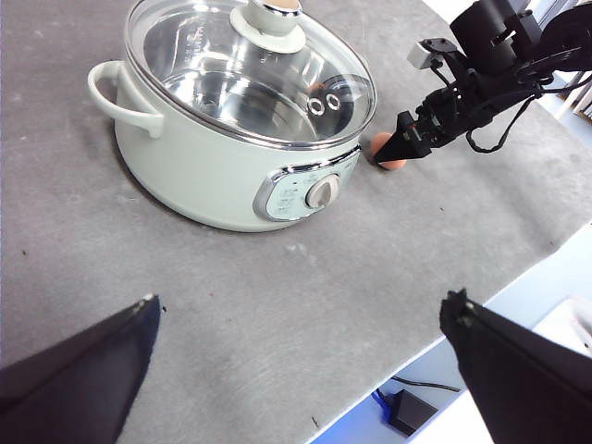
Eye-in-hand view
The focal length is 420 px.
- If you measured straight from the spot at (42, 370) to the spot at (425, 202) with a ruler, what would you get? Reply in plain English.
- As the crow flies, the spot at (42, 370) to the spot at (425, 202) is 54.5 centimetres.
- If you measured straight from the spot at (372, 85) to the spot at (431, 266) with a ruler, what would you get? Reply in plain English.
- As the crow flies, the spot at (372, 85) to the spot at (431, 266) is 22.4 centimetres.
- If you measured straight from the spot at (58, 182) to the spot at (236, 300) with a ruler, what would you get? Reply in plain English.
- As the crow flies, the spot at (58, 182) to the spot at (236, 300) is 20.5 centimetres.
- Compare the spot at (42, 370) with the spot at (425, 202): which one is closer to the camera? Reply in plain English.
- When the spot at (42, 370) and the spot at (425, 202) are compared by distance to the camera, the closer is the spot at (42, 370).
